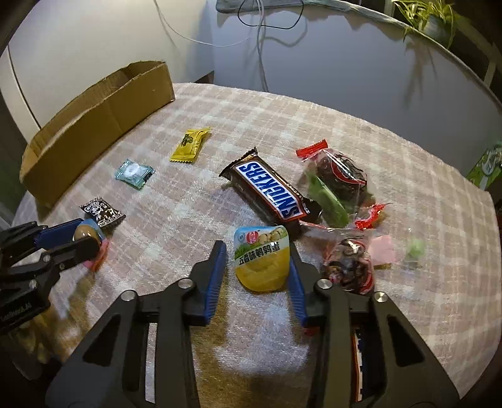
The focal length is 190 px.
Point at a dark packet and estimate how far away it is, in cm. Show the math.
Pixel: (265, 190)
Endpoints: (235, 160), (300, 219)
Size in pixels = √((300 - 235)² + (219 - 160)²) = 88 px
Actual size ≈ 6.4 cm
Depth = focal length × actual size / size in pixels = 190 × 6.4 / 88 = 13.8 cm
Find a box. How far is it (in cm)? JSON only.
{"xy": [114, 105], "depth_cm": 16.8}
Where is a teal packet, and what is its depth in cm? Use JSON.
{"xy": [133, 173], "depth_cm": 16.3}
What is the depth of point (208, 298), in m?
0.071
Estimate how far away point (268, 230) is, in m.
0.114
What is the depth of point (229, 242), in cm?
13.0
